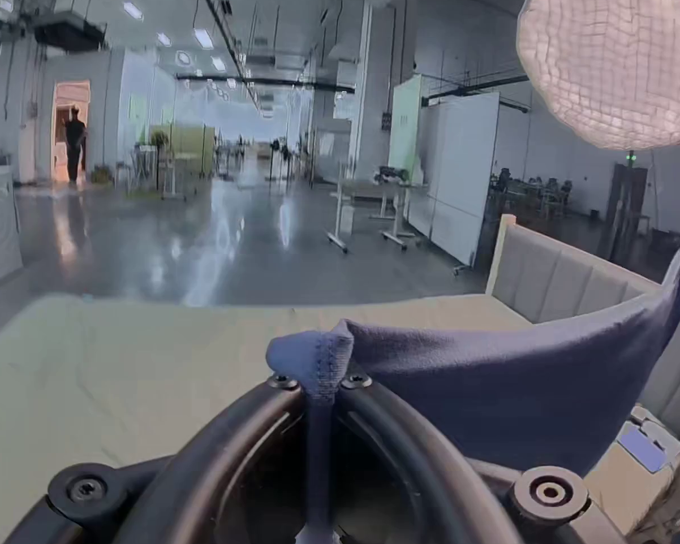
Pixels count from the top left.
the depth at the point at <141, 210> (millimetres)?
Roughly 4139 mm
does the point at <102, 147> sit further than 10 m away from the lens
No
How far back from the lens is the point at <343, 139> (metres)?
Roughly 6.924 m
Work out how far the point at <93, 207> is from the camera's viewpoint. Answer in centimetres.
Roughly 394.5 cm
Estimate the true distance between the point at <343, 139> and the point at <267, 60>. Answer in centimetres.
Roughly 280.2 cm
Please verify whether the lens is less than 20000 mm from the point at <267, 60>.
Yes
